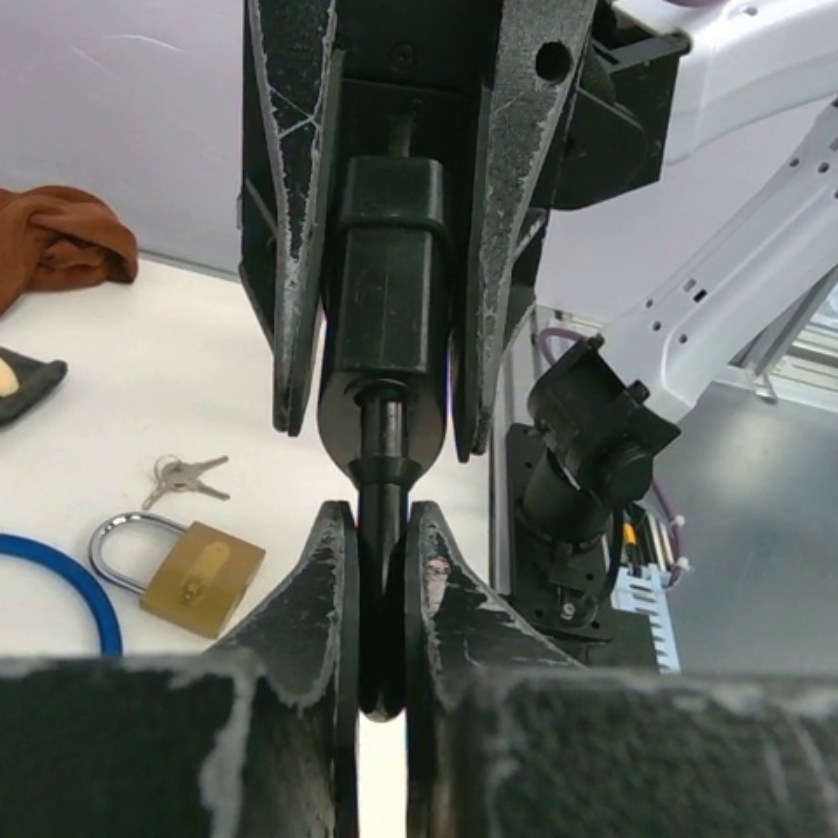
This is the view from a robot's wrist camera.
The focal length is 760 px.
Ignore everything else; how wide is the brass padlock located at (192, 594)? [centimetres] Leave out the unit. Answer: 5.6
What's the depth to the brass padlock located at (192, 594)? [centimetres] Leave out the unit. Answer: 44.1
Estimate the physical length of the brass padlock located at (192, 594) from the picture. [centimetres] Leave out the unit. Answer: 10.1
